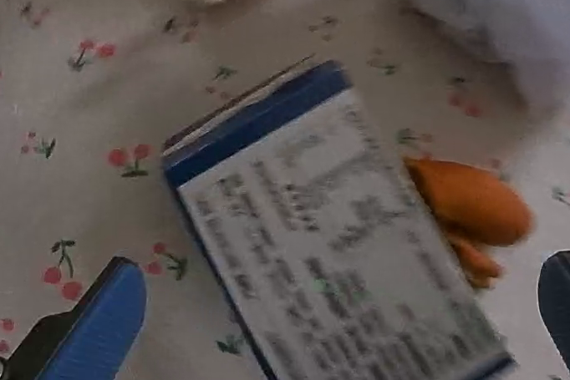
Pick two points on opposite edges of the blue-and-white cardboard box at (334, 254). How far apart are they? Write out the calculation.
True size ≈ 5.5 cm
Edge pixels: (234, 312), (424, 204)
Size in pixels = √((424 - 234)² + (312 - 204)²) = 219 px
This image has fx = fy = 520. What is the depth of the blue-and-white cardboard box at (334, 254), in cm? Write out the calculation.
Depth = focal length · true size / size in pixels = 520 · 5.5 / 219 = 13.1 cm
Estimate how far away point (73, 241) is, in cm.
13.6
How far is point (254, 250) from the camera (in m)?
0.126
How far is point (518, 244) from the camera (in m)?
0.167
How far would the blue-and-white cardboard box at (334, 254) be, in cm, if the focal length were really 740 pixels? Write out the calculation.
Depth = focal length · true size / size in pixels = 740 · 5.5 / 219 = 18.6 cm
